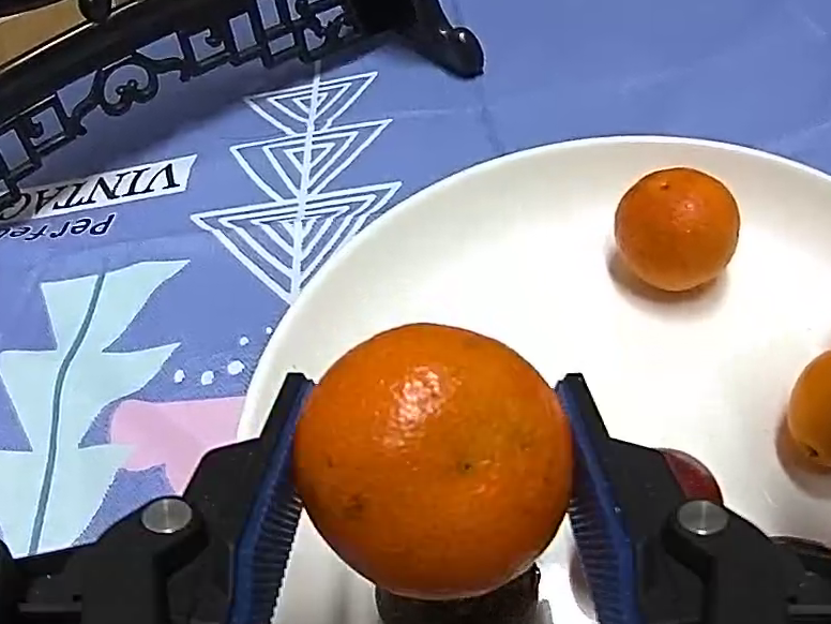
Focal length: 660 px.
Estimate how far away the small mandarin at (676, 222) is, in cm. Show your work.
True span ≈ 4.6 cm
Endpoints: (676, 166), (676, 297)
Apparent span = 297 − 166 = 131 px
Distance = focal length × true span / apparent span = 660 × 4.6 / 131 = 23.2 cm
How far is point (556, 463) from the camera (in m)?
0.094
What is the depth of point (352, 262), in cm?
22.8
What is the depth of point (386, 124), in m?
0.359
